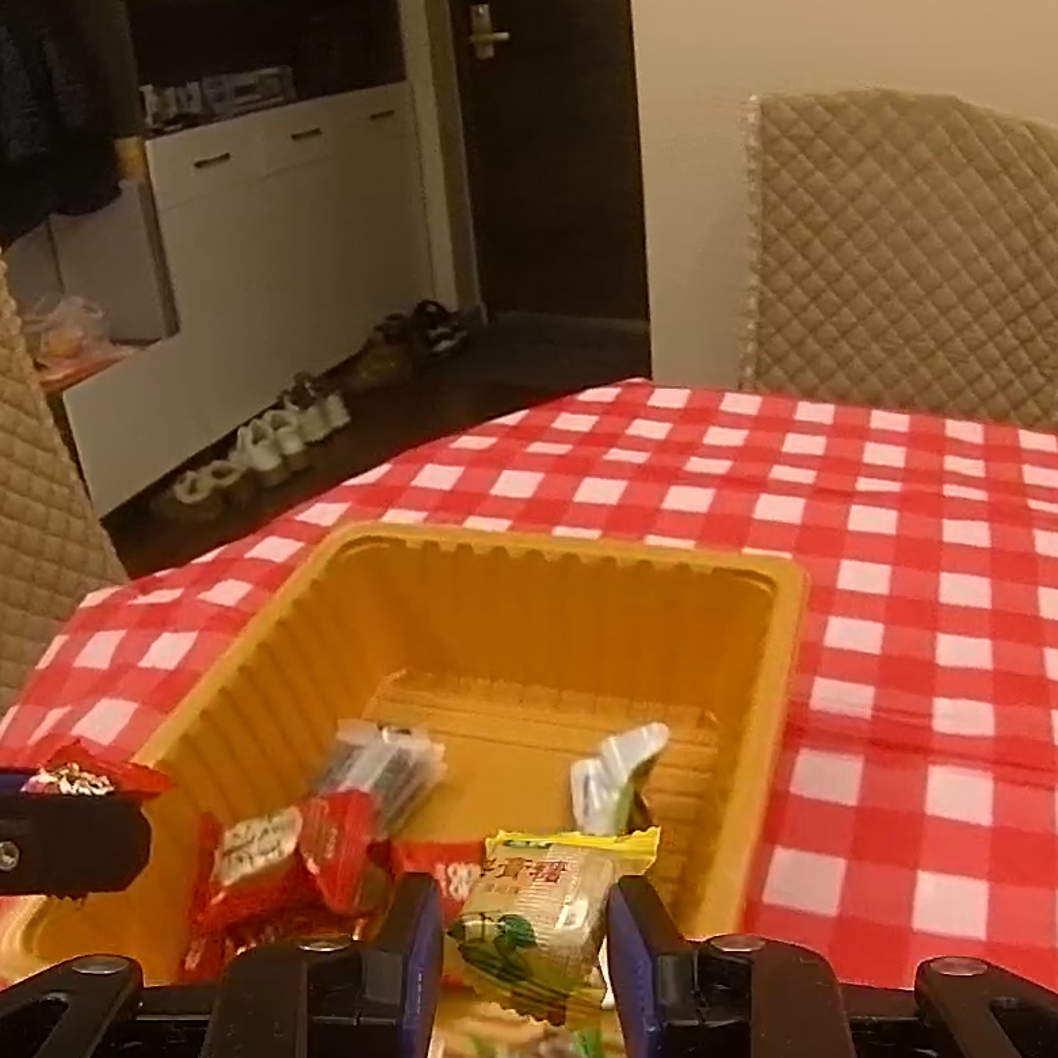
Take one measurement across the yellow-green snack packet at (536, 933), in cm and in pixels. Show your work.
Actual span ≈ 2.9 cm
Endpoints: (511, 1008), (572, 833)
Apparent span = √((572 - 511)² + (1008 - 833)²) = 185 px
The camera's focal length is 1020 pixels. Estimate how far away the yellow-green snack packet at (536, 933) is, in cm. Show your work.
Distance = focal length · actual span / apparent span = 1020 · 2.9 / 185 = 16.0 cm
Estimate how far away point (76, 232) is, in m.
2.15
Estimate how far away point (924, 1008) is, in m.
0.09
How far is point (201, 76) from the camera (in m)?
2.28
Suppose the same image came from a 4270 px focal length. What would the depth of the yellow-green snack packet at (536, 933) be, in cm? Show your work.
Distance = focal length · actual span / apparent span = 4270 · 2.9 / 185 = 66.9 cm
